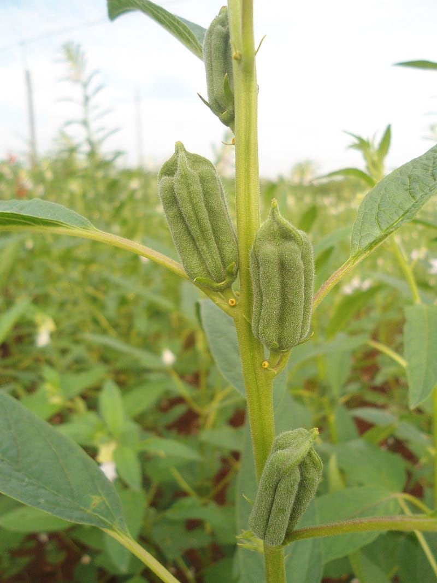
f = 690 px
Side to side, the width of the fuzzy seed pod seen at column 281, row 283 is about 0.4 inches.
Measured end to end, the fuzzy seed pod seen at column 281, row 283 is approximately 1.0 inches.
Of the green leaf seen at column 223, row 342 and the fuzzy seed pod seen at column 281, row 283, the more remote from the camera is the green leaf.
